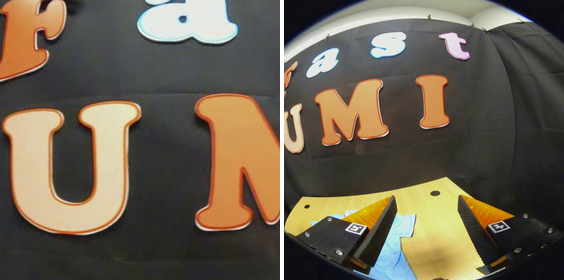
Question: what is distance of the point at (32, 173) to the camera
Answer: 64.3cm

Question: Give an estimate of the distance between the point at (155, 243) and the point at (32, 173).
Answer: 33.5cm

Question: Now find how far the point at (222, 140) is from the point at (92, 196).
Answer: 31.3cm

